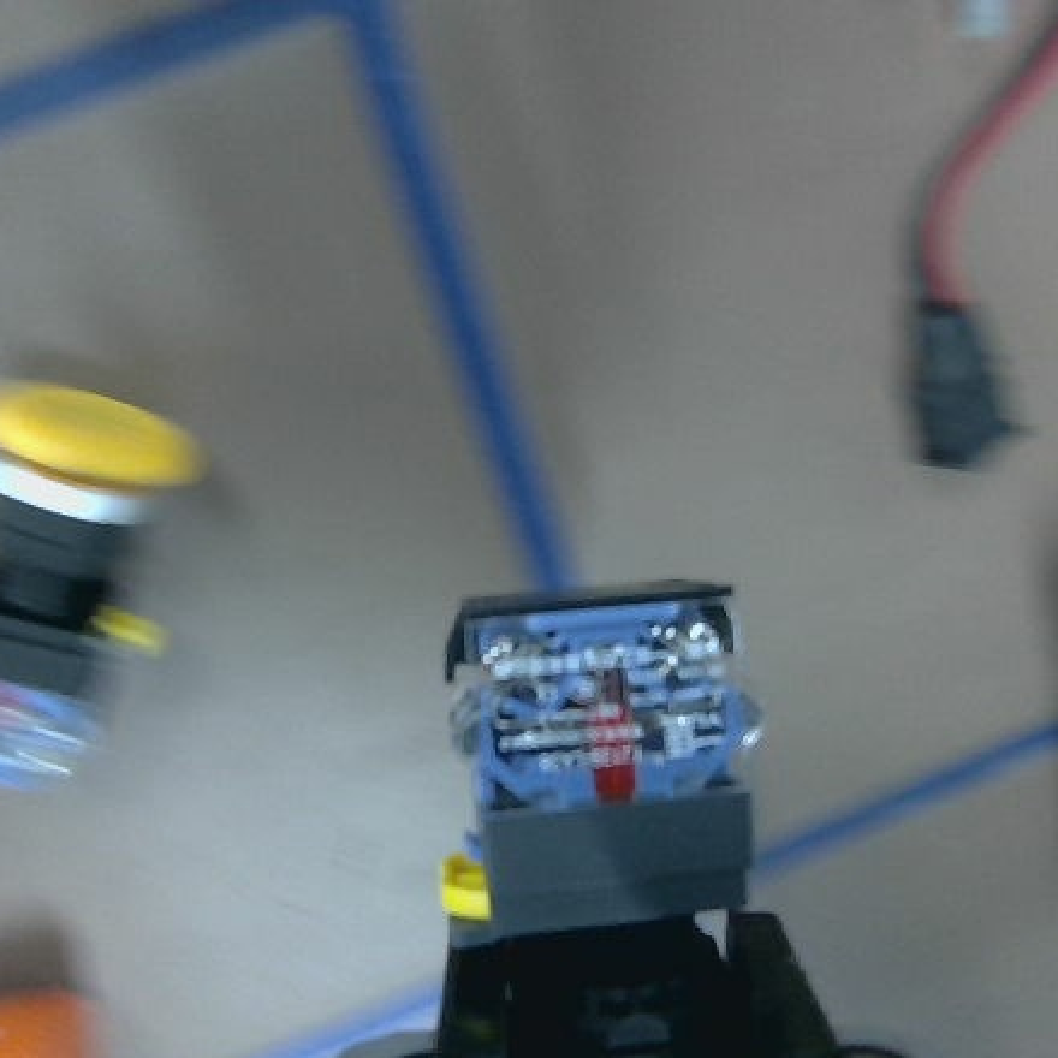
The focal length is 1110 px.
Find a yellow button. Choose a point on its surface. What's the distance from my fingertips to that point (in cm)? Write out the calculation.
Where the fingertips would meet: pixel (612, 981), depth ≈ 16.0 cm
Yellow button: pixel (78, 434), depth ≈ 22.5 cm
Ahead = object depth − fingertip depth = 22.5 − 16.0 = 6.5 cm
Right of the fingertips ≈ -10.3 cm
Down from the fingertips ≈ -8.7 cm
Straight-line distance = √(ahead² + right² + down²) = √(6.5² + (-10.3)² + (-8.7)²) = 15.0 cm
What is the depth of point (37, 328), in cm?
22.2
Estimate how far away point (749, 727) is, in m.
0.135
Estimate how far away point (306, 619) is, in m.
0.252
